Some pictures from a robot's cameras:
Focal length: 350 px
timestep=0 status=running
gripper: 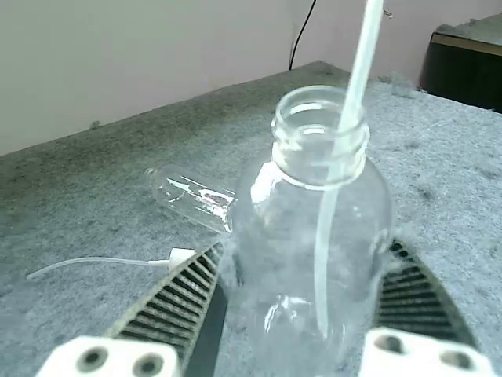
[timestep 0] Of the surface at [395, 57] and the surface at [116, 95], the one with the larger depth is the surface at [395, 57].
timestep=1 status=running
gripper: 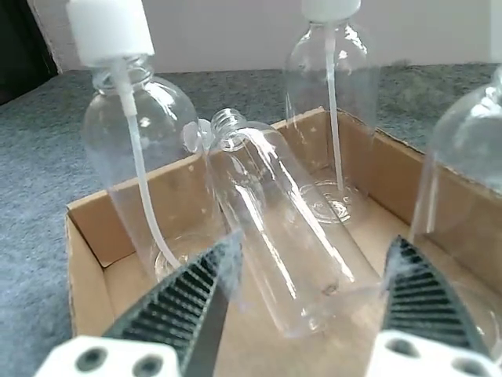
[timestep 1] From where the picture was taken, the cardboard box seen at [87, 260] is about 6.8 inches away.
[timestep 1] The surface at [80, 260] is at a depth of 6.3 inches.
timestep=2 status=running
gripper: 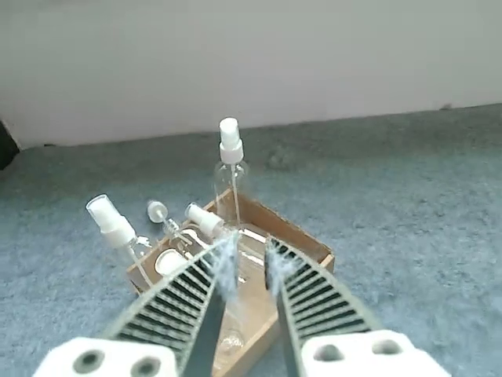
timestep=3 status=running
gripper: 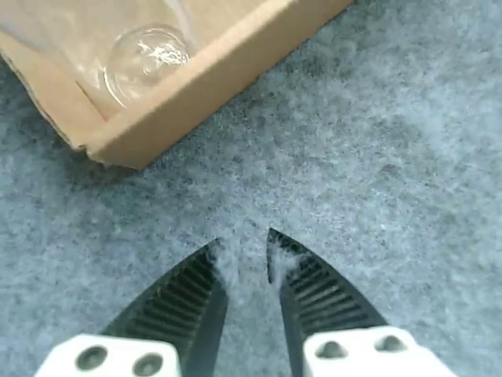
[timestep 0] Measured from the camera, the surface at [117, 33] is 17.5 inches away.
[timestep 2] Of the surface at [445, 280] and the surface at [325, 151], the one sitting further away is the surface at [325, 151].
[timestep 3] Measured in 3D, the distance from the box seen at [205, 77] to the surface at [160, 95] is 0.6 inches.
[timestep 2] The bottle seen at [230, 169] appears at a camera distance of 15.0 inches.
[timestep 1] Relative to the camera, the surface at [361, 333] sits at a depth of 5.6 inches.
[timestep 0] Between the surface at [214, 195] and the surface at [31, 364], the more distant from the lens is the surface at [214, 195].
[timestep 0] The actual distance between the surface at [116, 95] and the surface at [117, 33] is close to 3.1 inches.
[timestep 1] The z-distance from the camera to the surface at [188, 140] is 5.3 inches.
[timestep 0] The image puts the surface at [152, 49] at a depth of 19.1 inches.
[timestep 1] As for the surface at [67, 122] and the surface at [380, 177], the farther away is the surface at [67, 122].
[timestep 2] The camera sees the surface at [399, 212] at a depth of 15.4 inches.
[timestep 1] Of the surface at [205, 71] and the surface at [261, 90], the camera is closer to the surface at [261, 90].
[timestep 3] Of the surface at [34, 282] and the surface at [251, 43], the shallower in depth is the surface at [251, 43].
